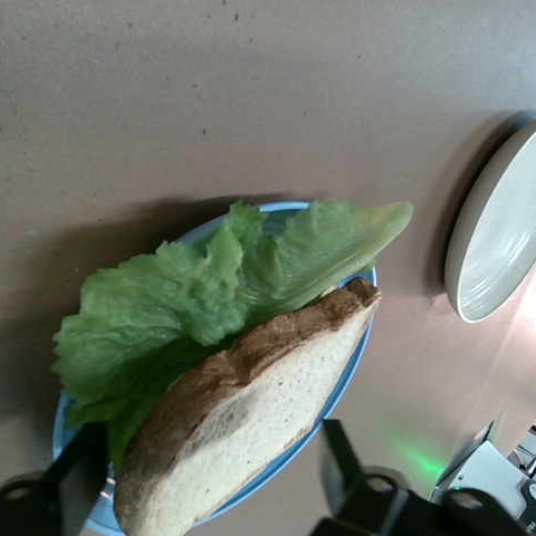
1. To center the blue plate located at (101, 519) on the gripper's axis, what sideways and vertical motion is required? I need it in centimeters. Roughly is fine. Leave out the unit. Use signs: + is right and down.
[-6, 6]
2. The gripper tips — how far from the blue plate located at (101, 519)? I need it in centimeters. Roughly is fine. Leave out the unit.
9
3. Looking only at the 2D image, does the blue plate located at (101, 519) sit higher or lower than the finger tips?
lower
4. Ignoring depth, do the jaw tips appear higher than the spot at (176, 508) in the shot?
yes
